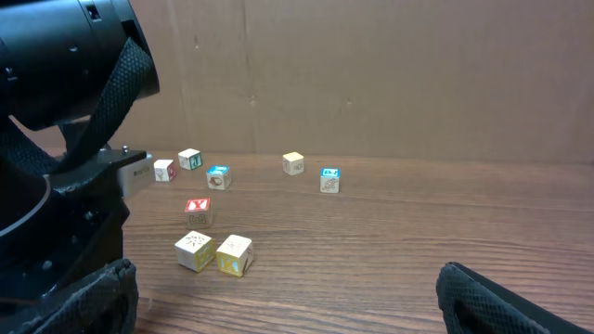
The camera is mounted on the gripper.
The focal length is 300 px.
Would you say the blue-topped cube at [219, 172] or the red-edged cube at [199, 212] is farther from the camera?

the blue-topped cube

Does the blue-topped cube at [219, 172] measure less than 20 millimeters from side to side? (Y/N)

N

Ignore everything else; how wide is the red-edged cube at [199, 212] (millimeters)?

33 millimeters

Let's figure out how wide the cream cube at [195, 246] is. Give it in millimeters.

43 millimeters

